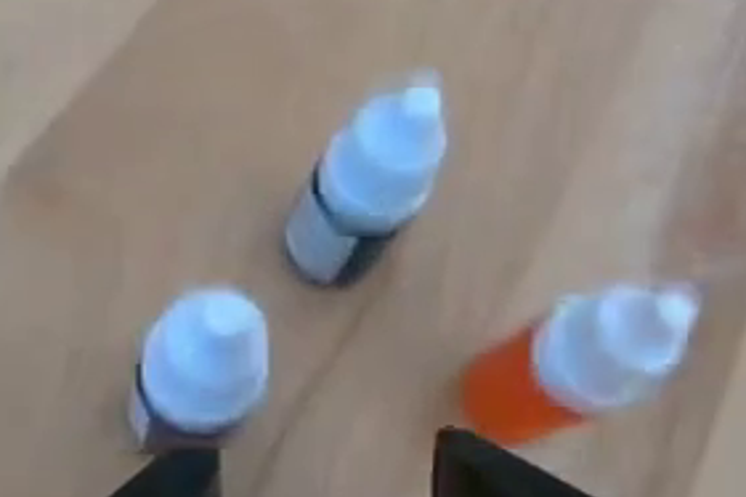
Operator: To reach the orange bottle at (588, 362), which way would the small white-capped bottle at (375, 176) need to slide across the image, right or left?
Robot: right
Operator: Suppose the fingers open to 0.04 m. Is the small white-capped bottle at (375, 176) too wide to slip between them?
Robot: no
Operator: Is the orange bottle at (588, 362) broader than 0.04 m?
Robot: no
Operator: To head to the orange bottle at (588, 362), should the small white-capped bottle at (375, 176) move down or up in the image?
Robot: down
